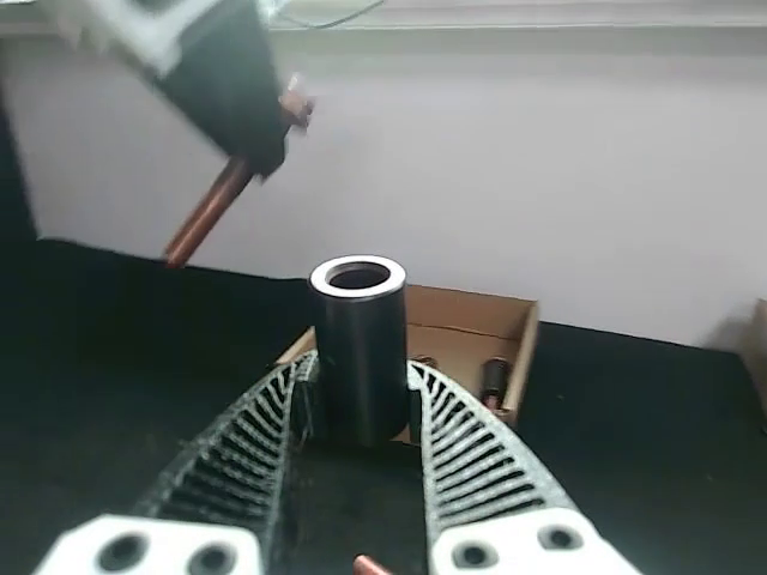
<question>How wide do my fingers need to spread to hold the dark metal sleeve at (361,326)?</question>
<answer>19 mm.</answer>
<question>farther from camera: the cardboard box at (461,328) or the dark metal sleeve at (361,326)?</question>
<answer>The cardboard box.</answer>
<question>Figure out the length of the dark metal sleeve at (361,326).</question>
<answer>42 mm.</answer>
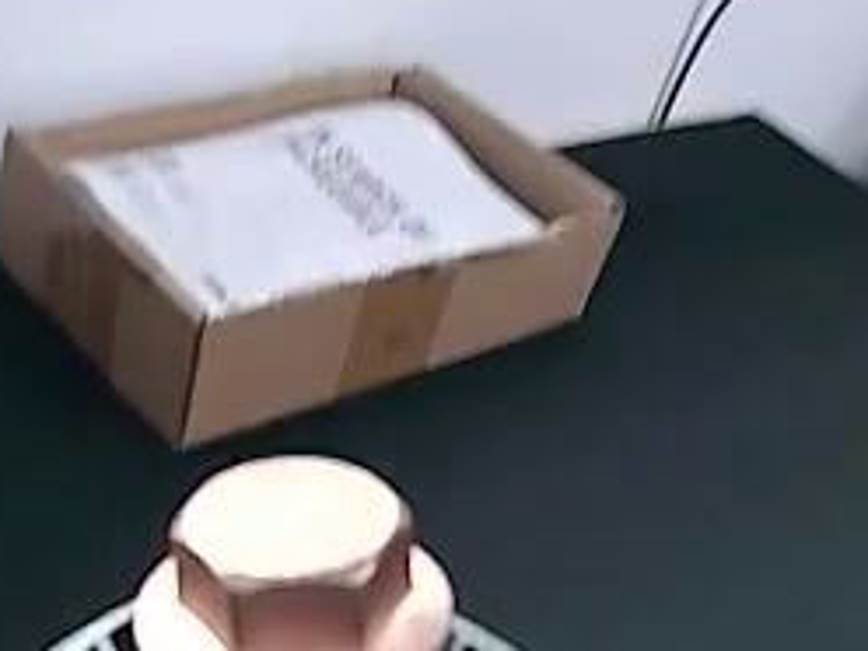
<question>Figure out the length of the cardboard box at (208,379).</question>
<answer>200 mm.</answer>
